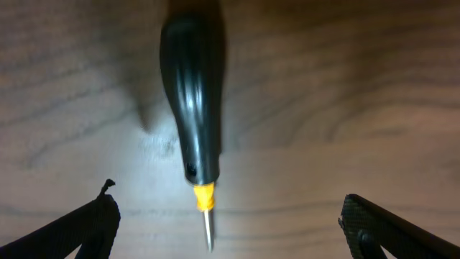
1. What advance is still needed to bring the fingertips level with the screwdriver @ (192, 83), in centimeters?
about 1.3 centimeters
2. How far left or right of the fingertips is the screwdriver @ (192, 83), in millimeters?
left: 13 millimeters
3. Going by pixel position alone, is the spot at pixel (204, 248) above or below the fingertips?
below
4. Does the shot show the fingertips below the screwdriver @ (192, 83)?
yes
